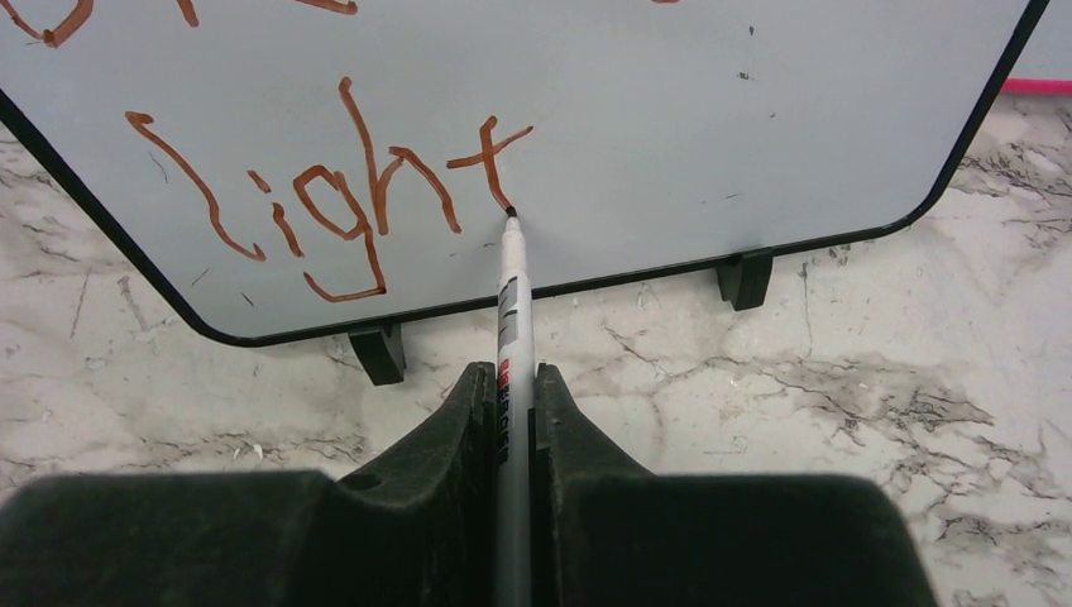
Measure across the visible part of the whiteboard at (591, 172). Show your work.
Real span ≈ 29.9 cm
Opposite edges: (54, 172), (941, 172)
Span in the image = 941 - 54 = 887 px
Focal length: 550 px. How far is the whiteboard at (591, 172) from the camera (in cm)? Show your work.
Distance from the camera = focal length × real span / span in the image = 550 × 29.9 / 887 = 18.5 cm
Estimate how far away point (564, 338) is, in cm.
24.8
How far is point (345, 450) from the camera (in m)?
0.242
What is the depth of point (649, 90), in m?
0.166
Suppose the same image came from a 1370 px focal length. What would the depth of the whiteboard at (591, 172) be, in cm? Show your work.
Distance from the camera = focal length × real span / span in the image = 1370 × 29.9 / 887 = 46.2 cm
